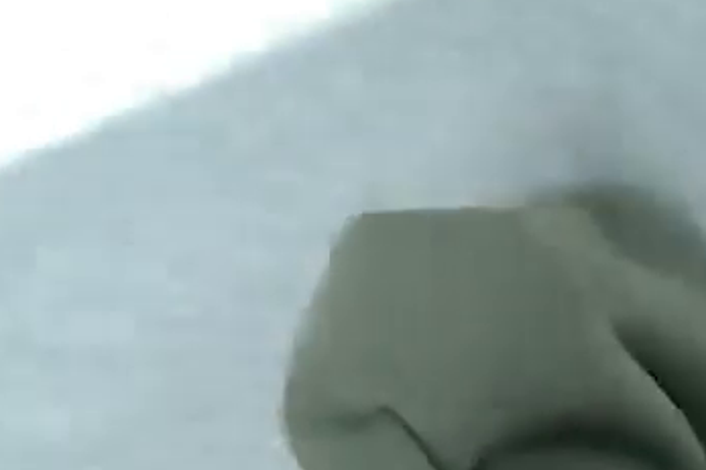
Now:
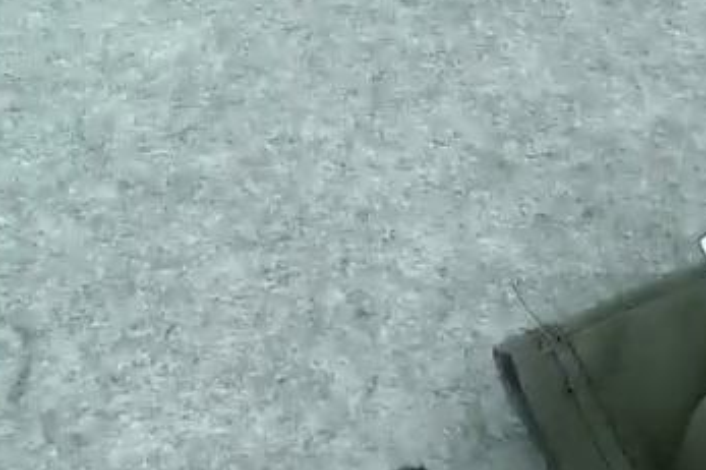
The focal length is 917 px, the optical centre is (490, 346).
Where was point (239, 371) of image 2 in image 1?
out of view
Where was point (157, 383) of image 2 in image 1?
out of view
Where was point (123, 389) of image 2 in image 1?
out of view
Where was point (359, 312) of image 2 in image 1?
out of view
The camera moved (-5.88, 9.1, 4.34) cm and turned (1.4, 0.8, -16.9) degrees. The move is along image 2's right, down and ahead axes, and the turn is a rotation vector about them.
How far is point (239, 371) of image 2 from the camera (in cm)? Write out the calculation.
Same point in image 1: out of view, so can't triangulate
Depth ≈ 26.4 cm
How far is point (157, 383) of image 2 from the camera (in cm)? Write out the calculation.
Same point in image 1: out of view, so can't triangulate
Depth ≈ 26.1 cm
